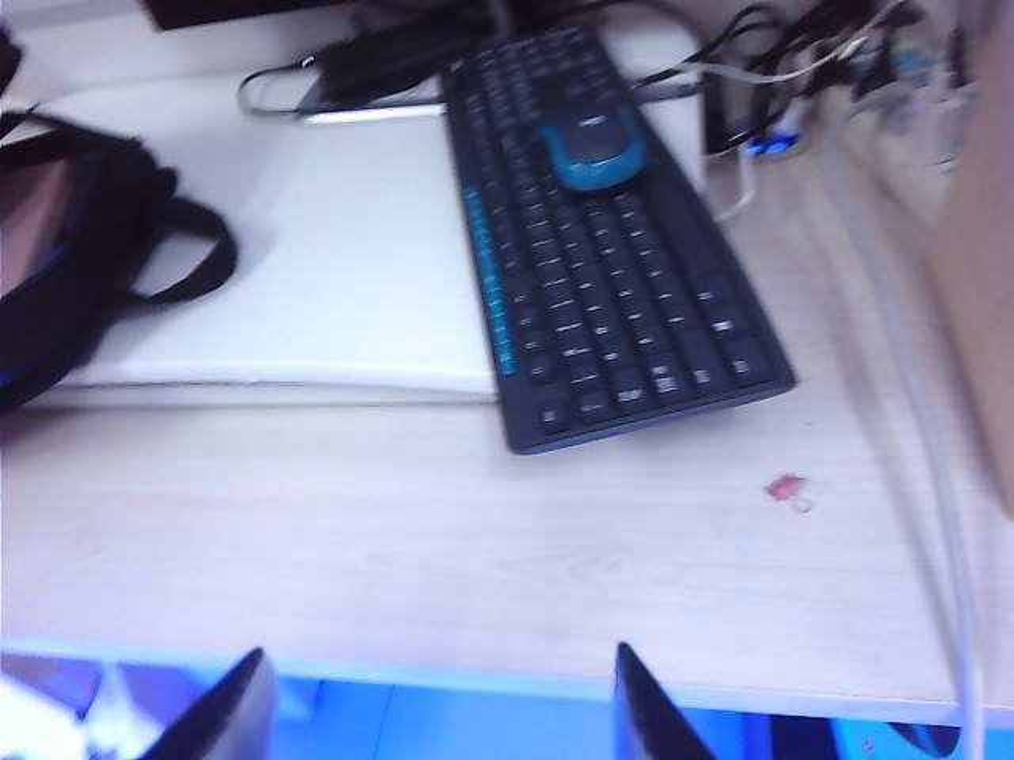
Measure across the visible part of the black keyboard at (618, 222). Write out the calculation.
Actual size ≈ 14.5 cm
Edge pixels: (472, 258), (703, 202)
Size in the image = √((703 − 472)² + (258 − 202)²) = 238 px
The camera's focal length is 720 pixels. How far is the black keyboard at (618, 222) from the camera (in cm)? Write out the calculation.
Distance from the camera = focal length × actual size ÷ size in the image = 720 × 14.5 ÷ 238 = 43.9 cm
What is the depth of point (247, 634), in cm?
38.6
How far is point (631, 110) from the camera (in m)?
0.519
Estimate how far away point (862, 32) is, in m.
0.591
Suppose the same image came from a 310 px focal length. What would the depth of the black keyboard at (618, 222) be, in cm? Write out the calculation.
Distance from the camera = focal length × actual size ÷ size in the image = 310 × 14.5 ÷ 238 = 18.9 cm
